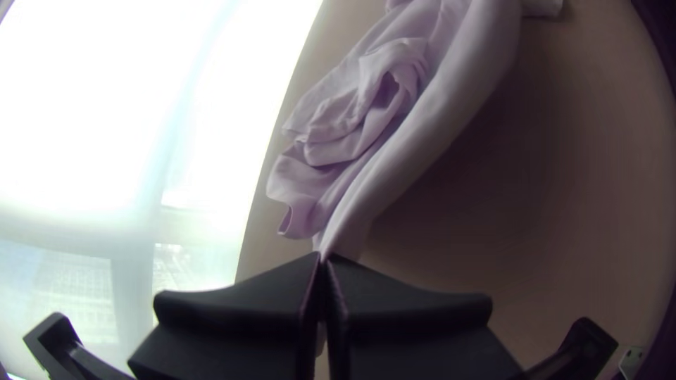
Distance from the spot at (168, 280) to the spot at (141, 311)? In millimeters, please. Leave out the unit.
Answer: 124
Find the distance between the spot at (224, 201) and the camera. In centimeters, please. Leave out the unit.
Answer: 54.6
